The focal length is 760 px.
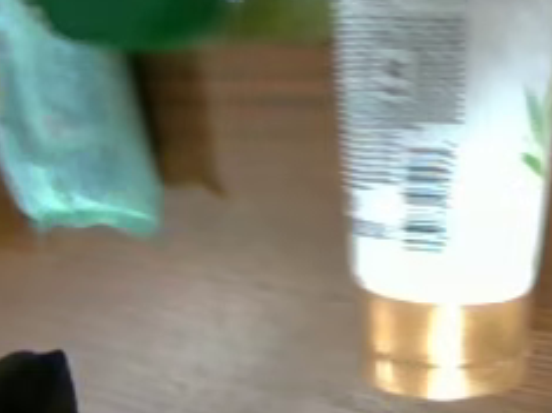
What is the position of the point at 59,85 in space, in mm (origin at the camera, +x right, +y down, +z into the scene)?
(-78, -46, 298)

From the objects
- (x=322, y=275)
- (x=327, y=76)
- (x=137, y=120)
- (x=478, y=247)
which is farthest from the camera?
(x=137, y=120)

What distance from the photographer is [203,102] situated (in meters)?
0.30

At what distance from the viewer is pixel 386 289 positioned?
195mm

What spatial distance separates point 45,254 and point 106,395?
0.07 meters

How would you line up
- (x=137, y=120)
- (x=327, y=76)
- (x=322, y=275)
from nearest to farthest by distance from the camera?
(x=327, y=76) < (x=322, y=275) < (x=137, y=120)

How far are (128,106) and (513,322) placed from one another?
170 mm

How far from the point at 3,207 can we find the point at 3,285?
0.139ft

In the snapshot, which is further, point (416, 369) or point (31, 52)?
point (31, 52)

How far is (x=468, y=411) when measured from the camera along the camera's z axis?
0.25 m

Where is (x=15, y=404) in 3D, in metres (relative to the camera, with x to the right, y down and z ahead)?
(-0.029, 0.022, 0.097)

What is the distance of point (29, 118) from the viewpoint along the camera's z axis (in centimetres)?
31.4

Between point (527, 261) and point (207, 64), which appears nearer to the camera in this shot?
point (527, 261)

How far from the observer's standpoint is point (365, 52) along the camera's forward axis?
0.634 feet

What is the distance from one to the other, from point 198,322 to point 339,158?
0.344 ft

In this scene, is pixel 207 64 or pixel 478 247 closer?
pixel 478 247

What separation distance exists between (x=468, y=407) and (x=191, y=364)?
13.0 centimetres

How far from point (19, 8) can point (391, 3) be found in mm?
169

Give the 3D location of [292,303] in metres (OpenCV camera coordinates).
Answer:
(0.007, 0.035, 0.288)

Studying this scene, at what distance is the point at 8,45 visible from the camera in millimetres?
321

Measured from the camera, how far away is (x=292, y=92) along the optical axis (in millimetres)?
266

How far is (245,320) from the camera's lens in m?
0.31

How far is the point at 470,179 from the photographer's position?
0.594ft
